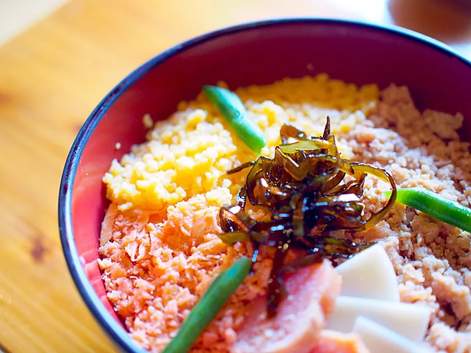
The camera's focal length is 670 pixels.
Input: how wide the pickled kelp garnish at (301, 205) is?
A. 0.084m B. 0.033m C. 0.135m D. 0.053m
Output: B
Input: In this image, which is closer: the pickled kelp garnish at (301, 205) or the green bean pod at (236, 116)?
A. the green bean pod B. the pickled kelp garnish
Output: B
